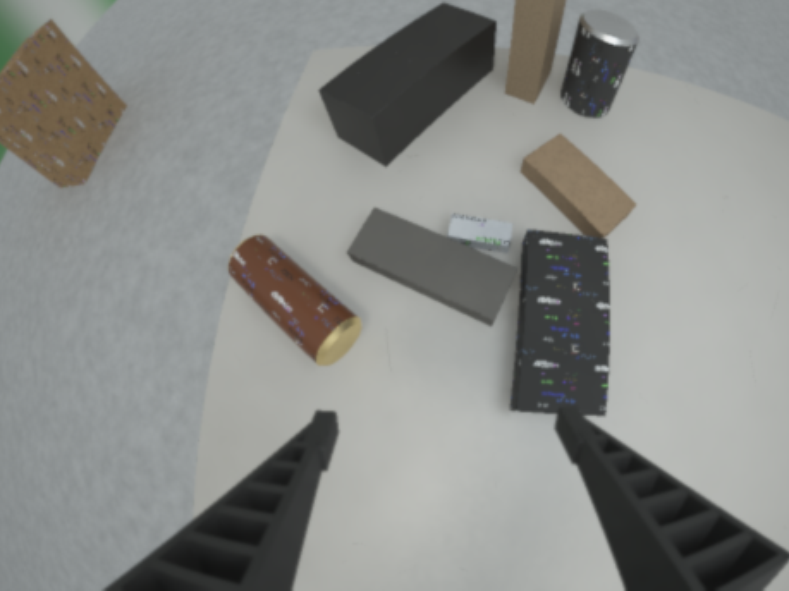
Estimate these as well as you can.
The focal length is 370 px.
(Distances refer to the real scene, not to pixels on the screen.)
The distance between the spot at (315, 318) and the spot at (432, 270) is 4.2 inches.
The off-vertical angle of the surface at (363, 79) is 90 deg.
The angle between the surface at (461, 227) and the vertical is 89 deg.
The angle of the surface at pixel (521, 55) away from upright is 0 deg.
